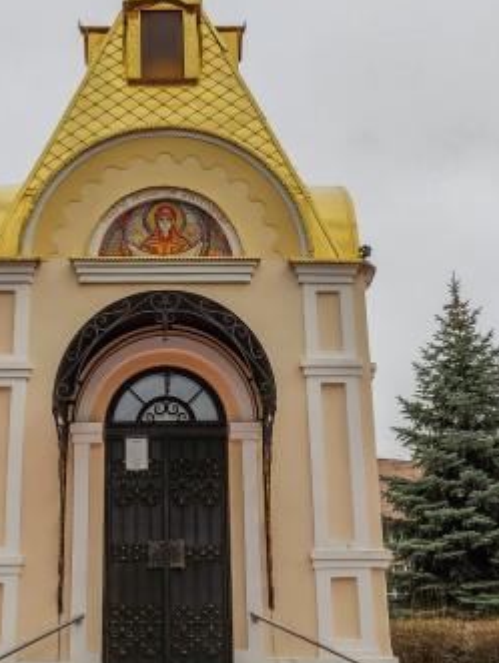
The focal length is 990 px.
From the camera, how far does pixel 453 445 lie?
1806 cm

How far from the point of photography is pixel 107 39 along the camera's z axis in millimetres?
11737

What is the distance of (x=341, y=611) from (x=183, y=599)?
1.48m

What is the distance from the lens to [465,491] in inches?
706

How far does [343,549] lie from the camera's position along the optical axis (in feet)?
31.7

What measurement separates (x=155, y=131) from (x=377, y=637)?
551cm

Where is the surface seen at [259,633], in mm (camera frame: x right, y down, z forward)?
(76, 2781, 9564)

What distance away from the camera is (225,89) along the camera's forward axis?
11.4 m

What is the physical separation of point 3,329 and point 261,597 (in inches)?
142

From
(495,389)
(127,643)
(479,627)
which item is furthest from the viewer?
(495,389)

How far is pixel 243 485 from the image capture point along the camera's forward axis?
9841 mm

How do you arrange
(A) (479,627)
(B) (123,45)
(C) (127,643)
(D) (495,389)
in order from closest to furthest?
(C) (127,643) → (B) (123,45) → (A) (479,627) → (D) (495,389)

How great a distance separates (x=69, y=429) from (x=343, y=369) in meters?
2.76

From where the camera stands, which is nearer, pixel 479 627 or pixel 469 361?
pixel 479 627

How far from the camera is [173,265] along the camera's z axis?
10187 mm

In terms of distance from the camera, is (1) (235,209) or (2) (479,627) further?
(2) (479,627)

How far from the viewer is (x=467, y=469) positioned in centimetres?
1783

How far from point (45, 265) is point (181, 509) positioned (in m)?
2.82

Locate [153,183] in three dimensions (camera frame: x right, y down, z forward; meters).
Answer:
(-1.04, -1.60, 10.52)

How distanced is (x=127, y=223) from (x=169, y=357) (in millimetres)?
1566

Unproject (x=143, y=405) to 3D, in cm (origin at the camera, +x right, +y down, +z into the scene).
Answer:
(-107, 73, 1000)

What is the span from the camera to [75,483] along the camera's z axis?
9.69m

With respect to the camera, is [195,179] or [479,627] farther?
[479,627]
